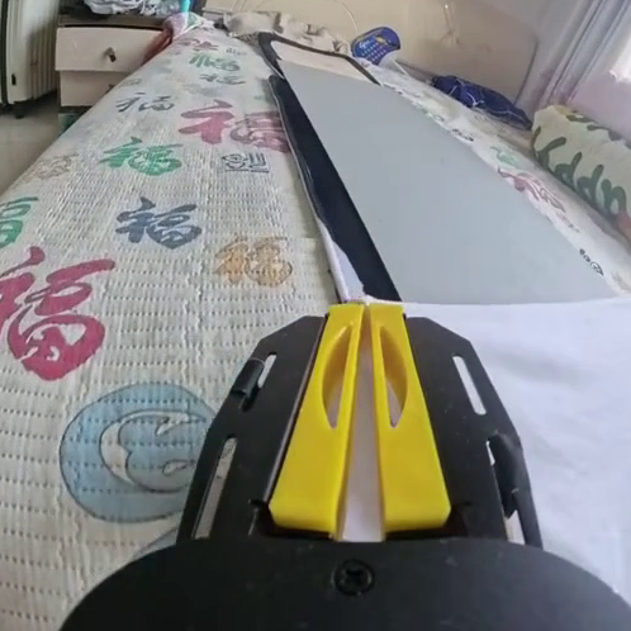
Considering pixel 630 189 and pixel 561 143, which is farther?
pixel 561 143

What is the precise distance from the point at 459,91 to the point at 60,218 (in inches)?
103.92

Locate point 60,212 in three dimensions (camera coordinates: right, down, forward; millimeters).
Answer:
(-353, -133, 409)

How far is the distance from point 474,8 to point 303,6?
1.453 m

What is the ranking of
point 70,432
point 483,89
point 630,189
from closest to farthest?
1. point 70,432
2. point 630,189
3. point 483,89

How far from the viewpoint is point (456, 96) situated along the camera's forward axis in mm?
2121

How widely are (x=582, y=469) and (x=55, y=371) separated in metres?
0.547

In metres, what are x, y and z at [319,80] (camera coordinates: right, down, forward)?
(-0.007, -0.945, 1.255)

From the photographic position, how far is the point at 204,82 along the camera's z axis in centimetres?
94.9

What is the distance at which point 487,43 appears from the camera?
2276mm

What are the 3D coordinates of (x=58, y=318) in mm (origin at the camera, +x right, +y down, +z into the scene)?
(-258, 6, 310)

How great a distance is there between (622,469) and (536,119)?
6.764ft

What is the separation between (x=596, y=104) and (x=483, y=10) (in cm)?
155.3

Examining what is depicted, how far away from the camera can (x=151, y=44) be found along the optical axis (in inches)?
58.02

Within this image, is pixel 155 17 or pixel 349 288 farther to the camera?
pixel 155 17

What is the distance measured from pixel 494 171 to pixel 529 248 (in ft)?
1.683

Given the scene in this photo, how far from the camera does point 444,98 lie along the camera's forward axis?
1.939 metres

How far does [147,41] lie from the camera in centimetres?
145.8

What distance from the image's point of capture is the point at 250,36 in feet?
5.286

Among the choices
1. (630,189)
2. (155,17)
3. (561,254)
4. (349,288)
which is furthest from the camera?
(155,17)

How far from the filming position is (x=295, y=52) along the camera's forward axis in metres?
1.603

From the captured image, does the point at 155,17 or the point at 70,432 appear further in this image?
the point at 155,17

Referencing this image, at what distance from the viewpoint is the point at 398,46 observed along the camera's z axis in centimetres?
216.0
